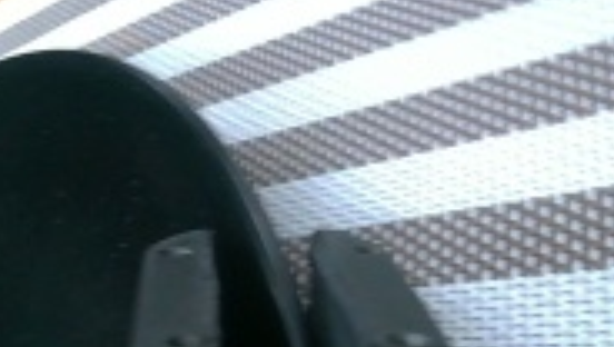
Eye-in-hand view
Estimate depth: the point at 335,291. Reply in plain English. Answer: Somewhere near 82 mm.
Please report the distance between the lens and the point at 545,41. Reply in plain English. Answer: 121 mm from the camera.
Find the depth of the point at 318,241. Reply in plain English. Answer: Looks like 94 mm.
